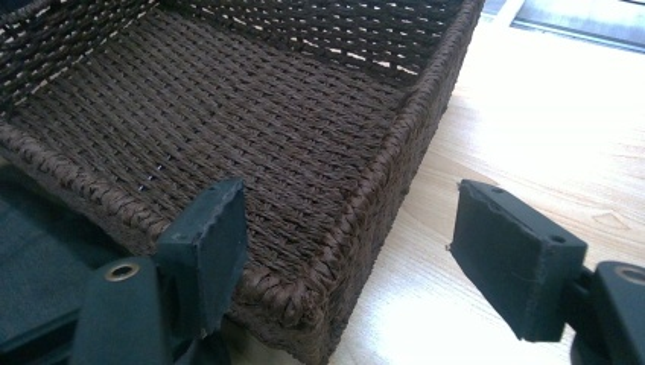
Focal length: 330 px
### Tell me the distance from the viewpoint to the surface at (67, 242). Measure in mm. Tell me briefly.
Close to 209 millimeters.

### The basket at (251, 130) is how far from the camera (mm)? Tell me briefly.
It's roughly 290 millimeters from the lens.

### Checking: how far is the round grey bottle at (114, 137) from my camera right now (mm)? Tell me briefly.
I can't spot any round grey bottle.

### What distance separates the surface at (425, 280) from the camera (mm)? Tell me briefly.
That's 211 millimeters.

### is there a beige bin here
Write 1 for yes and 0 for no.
0

